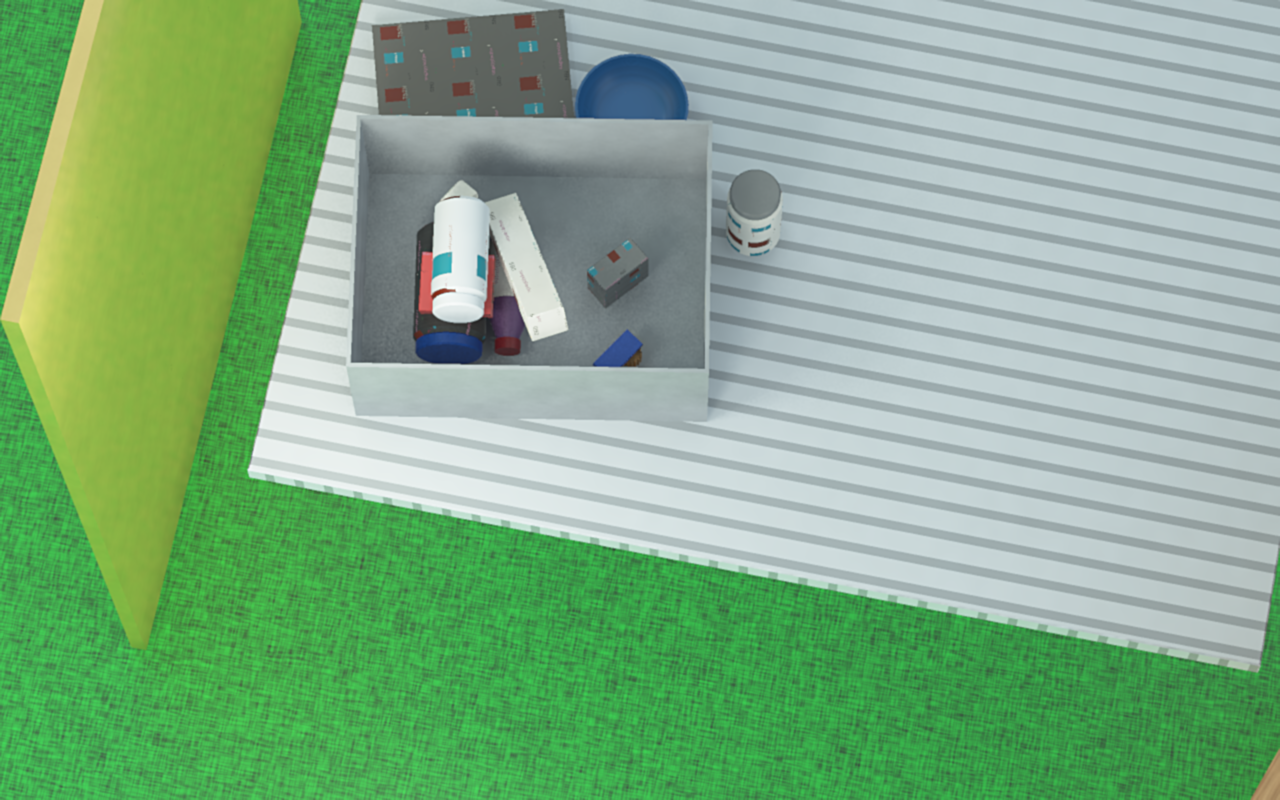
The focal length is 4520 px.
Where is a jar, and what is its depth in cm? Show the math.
Pixel: (754, 212)
Edges: (727, 211), (781, 214)
Size in the image = √((781 - 727)² + (214 - 211)²) = 54 px
Actual size ≈ 6.1 cm
Distance from the camera = focal length · actual size / size in the image = 4520 · 6.1 / 54 = 510.6 cm
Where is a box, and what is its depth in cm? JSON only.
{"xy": [525, 268], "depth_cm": 505.5}
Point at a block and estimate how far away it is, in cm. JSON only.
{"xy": [619, 351], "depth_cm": 512.9}
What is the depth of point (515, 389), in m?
5.05
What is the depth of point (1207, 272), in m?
5.20
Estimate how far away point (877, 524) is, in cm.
510.2
